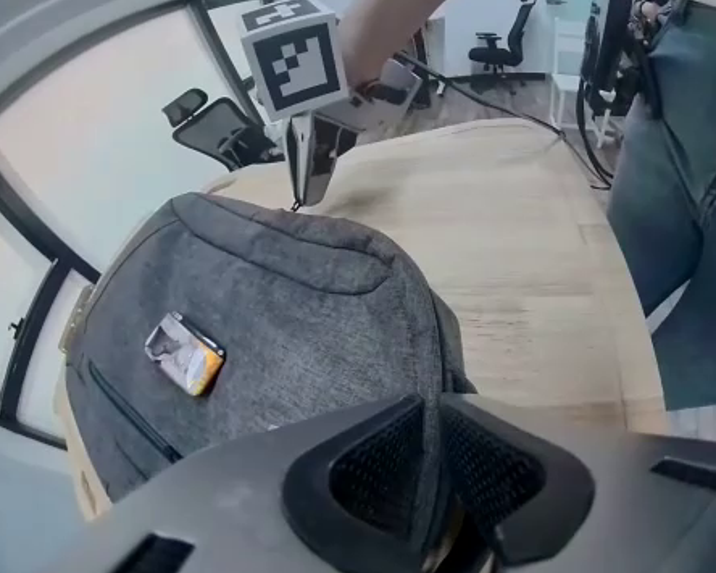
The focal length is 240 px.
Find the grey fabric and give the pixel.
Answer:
[421,351]

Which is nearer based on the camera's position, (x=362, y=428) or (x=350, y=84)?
(x=362, y=428)

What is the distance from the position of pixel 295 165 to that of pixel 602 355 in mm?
332

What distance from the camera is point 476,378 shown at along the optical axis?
137 millimetres

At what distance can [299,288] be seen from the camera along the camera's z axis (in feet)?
0.639

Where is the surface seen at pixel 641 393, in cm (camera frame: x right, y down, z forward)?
(16.8, 7.2, 7.9)

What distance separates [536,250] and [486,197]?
0.083 m

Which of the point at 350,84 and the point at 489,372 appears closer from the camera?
the point at 489,372

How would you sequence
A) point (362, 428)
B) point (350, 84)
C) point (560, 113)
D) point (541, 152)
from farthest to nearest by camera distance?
point (560, 113)
point (541, 152)
point (350, 84)
point (362, 428)

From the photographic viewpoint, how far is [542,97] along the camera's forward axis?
1.675 meters

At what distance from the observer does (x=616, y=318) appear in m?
0.108

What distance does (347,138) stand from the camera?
0.238 meters

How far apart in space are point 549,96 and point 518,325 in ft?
10.413

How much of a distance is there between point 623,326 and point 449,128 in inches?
14.03

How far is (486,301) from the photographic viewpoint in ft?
0.527

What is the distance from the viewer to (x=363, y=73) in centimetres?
16.9

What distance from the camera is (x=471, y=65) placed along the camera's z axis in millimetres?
2109

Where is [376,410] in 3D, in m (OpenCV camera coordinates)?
(0.006, 0.048, 0.090)
